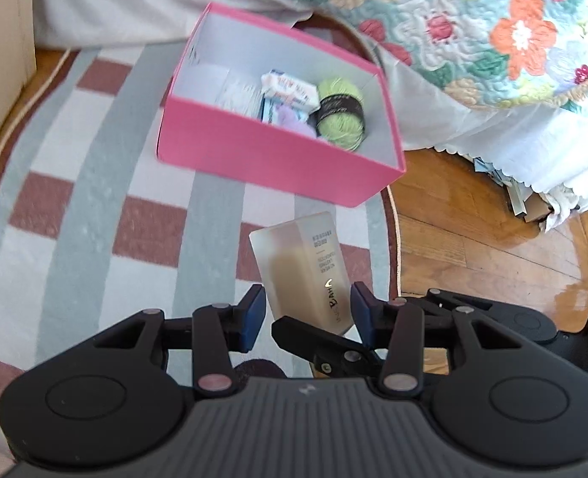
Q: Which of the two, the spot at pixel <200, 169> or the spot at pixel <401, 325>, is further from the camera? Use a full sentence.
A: Of the spot at pixel <200, 169> and the spot at pixel <401, 325>, the one farther from the camera is the spot at pixel <200, 169>.
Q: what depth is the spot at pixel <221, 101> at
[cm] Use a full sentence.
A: The estimated depth of the spot at pixel <221, 101> from the camera is 38.5 centimeters.
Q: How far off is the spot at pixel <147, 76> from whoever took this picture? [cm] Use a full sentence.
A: In camera coordinates, the spot at pixel <147, 76> has a depth of 37.1 centimeters.
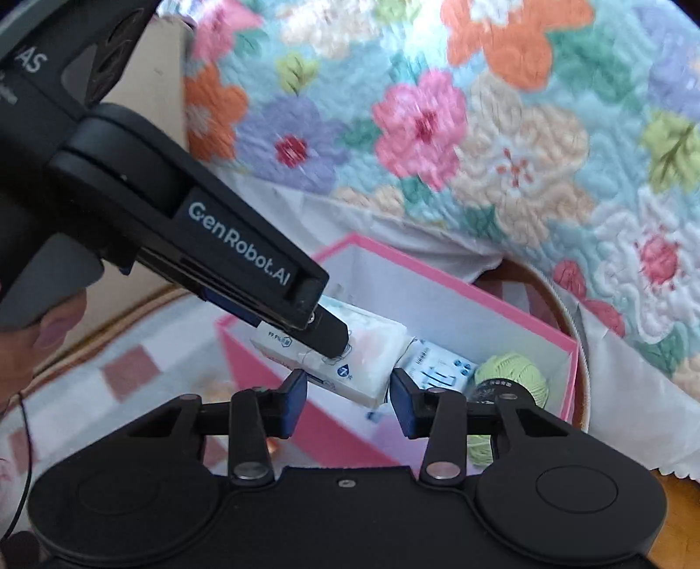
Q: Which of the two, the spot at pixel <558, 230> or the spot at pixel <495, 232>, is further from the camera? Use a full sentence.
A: Of the spot at pixel <558, 230> and the spot at pixel <495, 232>, the one farther from the camera is the spot at pixel <495, 232>.
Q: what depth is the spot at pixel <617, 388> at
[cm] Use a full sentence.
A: The estimated depth of the spot at pixel <617, 388> from the camera is 24.1 centimeters.
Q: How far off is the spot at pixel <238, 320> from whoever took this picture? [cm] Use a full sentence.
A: In camera coordinates, the spot at pixel <238, 320> has a depth of 27.9 centimeters.
